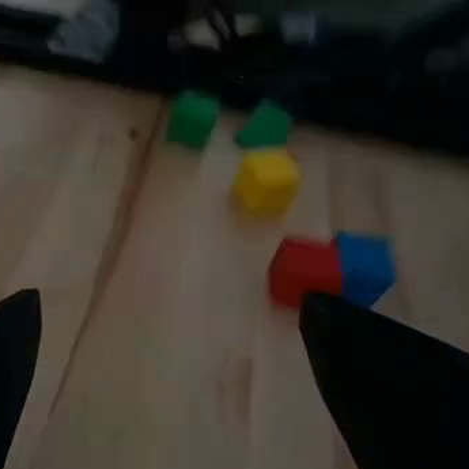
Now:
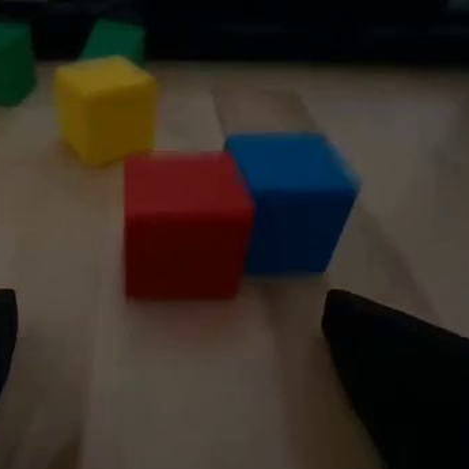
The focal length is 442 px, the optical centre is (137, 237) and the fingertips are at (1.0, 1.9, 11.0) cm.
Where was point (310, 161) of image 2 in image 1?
[377, 257]
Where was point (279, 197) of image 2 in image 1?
[357, 274]
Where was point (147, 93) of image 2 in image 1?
[295, 183]
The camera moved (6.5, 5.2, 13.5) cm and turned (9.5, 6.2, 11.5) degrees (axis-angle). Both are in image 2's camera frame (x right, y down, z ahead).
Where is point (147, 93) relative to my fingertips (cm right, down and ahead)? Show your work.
Same point in image 1: (295, 183)
Lens distortion: small
With the camera's turn undone = (295, 183) rotated by (-9.5, -6.2, -11.5) degrees = (236, 232)
Parallax in y = 232 - 93 = 139 px
Pixels from centre = 232 - 237 = -5 px
Depth = (focal length * move down - pixels from centre * move ahead) / parallax = (442 * 5.2 - (-5) * 13.5) / 139 = (2298.4 - (-67.5)) / 139 = 2365.9 / 139 = 17.0 cm
Right of the camera = (x - centre x) * depth / focal length = (147 - 137) * 17.0 / 442 = 0.4 cm
Down from the camera = (y - centre y) * depth / focal length = (93 - 237) * 17.0 / 442 = -5.5 cm
From the fingertips = (right, down, depth) - fingertips = (0.4, -5.5, 17.0) - (1.0, 1.9, 11.0) = (-0.6, -7.4, 6.0) cm
Between the fingers? no
